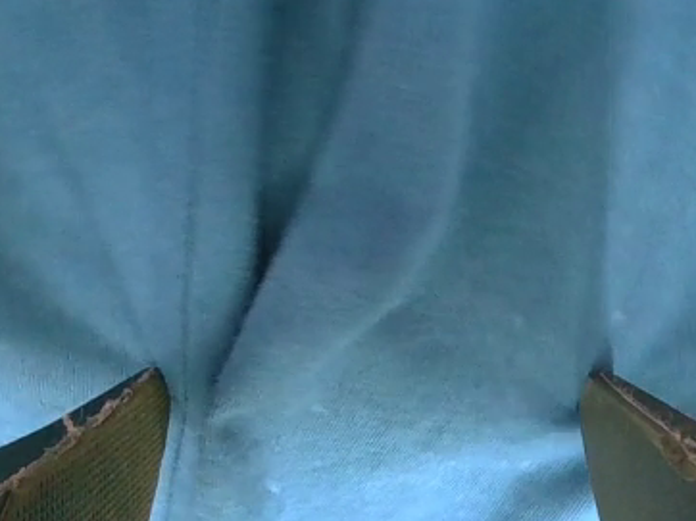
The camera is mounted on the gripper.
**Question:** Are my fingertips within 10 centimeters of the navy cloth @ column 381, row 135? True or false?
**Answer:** true

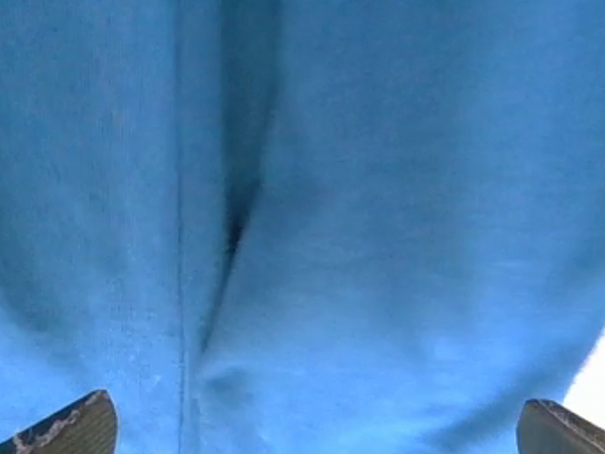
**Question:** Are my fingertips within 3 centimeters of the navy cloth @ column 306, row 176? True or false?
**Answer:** false

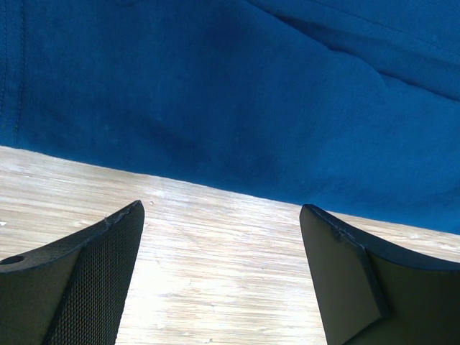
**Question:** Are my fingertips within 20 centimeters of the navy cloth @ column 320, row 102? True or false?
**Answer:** true

